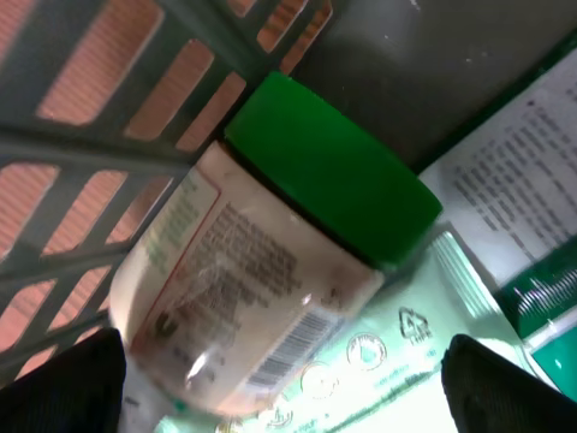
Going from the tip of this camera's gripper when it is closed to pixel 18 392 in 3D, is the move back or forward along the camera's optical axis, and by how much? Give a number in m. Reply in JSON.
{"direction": "back", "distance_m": 0.031}

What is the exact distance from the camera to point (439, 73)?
14.5 cm

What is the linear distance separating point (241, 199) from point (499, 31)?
117 mm

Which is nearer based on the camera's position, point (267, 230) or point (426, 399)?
point (267, 230)

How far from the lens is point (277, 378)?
10.7 cm

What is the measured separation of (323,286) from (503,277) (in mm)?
81

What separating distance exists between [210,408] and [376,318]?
58 mm

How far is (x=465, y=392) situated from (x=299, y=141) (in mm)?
67

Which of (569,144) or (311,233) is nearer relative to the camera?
(311,233)

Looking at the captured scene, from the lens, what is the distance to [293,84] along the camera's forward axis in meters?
0.096

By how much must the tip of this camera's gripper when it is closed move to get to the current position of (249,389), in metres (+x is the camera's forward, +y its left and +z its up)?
(0.009, 0.009, -0.012)

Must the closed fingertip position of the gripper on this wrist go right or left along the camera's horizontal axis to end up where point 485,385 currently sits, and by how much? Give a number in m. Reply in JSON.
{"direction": "right", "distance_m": 0.040}

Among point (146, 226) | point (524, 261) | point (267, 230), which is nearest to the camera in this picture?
point (267, 230)

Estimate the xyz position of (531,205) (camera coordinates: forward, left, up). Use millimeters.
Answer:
(136, -85, 4)

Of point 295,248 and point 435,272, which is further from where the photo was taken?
point 435,272

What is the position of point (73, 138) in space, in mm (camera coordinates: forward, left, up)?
(74, 41, 15)

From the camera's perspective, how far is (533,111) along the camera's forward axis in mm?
135

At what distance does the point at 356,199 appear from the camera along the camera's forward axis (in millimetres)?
93

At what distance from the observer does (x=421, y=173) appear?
0.143 m

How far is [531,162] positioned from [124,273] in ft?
0.449

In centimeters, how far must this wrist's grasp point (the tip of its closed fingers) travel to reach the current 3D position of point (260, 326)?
0.9

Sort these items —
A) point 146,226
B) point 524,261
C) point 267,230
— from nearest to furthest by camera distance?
1. point 267,230
2. point 146,226
3. point 524,261

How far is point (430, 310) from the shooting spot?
126 millimetres

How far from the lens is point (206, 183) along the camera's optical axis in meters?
0.098

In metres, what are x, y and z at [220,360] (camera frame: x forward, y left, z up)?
(0.098, 0.017, -0.036)

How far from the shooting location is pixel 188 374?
9.9 centimetres

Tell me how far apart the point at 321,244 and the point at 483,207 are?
7.7 centimetres
